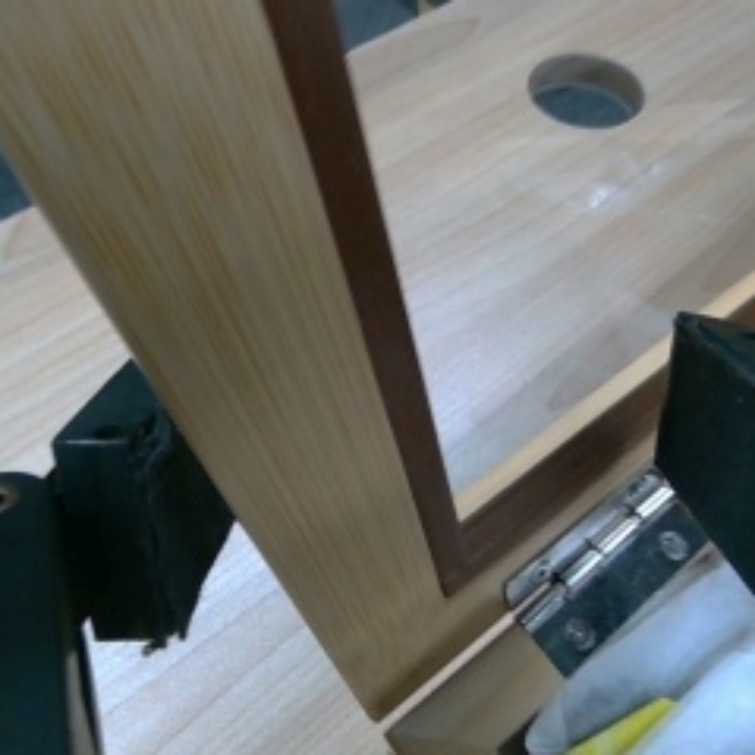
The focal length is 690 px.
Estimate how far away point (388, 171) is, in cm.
26.8
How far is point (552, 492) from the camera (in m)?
0.11
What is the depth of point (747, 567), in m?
0.09
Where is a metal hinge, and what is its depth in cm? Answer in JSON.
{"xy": [580, 589], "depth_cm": 11.5}
